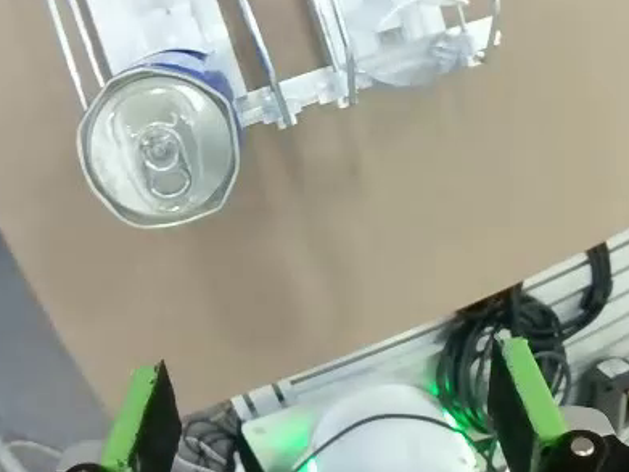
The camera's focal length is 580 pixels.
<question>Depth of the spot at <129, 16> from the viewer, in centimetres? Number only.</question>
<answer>27.8</answer>
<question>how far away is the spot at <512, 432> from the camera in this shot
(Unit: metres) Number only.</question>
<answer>0.125</answer>
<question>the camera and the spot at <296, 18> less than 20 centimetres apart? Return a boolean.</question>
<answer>false</answer>
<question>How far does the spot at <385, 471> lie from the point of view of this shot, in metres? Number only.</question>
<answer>0.466</answer>
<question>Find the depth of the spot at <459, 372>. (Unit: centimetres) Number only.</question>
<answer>54.0</answer>
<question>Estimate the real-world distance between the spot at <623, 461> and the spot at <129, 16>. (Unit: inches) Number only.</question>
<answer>11.3</answer>
